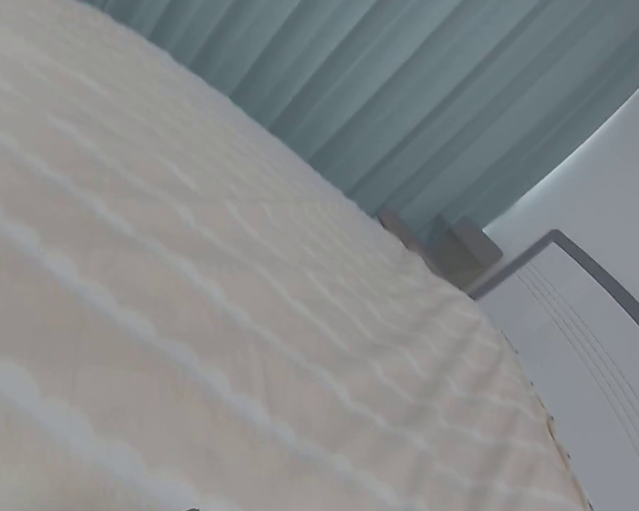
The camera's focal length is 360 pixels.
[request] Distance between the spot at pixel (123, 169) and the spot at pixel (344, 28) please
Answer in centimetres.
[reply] 120.1 cm
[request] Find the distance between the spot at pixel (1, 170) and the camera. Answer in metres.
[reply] 0.180 m
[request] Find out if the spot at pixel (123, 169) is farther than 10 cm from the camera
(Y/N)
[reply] Y
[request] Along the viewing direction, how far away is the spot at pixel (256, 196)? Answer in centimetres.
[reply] 49.8 cm
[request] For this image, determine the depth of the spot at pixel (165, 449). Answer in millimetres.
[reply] 140 mm
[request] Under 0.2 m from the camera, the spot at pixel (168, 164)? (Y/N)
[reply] N
